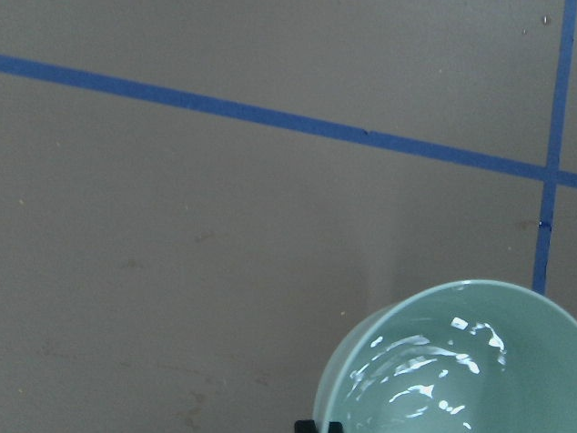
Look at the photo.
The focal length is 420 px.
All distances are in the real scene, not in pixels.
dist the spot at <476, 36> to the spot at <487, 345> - 7.5 inches
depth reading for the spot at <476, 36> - 10.6 inches
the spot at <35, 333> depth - 8.6 inches
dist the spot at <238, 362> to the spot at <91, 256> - 3.9 inches
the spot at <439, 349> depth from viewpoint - 8.4 inches
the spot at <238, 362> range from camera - 9.3 inches
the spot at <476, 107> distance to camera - 10.6 inches
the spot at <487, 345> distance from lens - 8.1 inches
